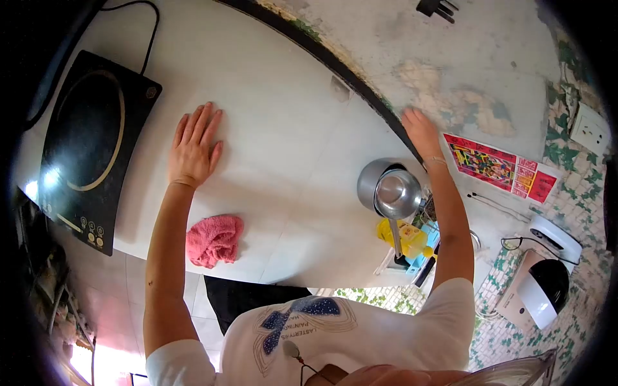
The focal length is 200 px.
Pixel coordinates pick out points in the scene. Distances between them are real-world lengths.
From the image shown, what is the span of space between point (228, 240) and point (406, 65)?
49.6 centimetres

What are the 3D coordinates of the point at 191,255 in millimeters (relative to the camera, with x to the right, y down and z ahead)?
(-280, 112, 368)

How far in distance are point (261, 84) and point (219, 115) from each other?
0.345ft

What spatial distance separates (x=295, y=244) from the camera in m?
0.54

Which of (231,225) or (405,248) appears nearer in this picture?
(231,225)

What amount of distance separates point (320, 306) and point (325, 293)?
1.74 metres

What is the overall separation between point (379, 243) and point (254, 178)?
786 millimetres

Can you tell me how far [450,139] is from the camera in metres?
0.42

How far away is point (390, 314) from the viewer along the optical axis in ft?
0.77

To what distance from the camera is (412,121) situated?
386 millimetres

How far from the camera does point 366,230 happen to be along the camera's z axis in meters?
0.81

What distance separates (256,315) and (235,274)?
0.18 meters

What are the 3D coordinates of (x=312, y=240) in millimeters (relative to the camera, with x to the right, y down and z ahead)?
(-13, 101, 569)

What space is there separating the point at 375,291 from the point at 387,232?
1.04 metres

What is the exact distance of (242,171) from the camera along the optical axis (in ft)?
1.28

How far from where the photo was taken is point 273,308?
14.43 inches

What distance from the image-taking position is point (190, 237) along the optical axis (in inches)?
13.97

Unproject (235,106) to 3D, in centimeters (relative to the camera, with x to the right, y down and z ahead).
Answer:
(-16.2, -19.6, 33.5)

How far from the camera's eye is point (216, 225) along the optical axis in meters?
0.38
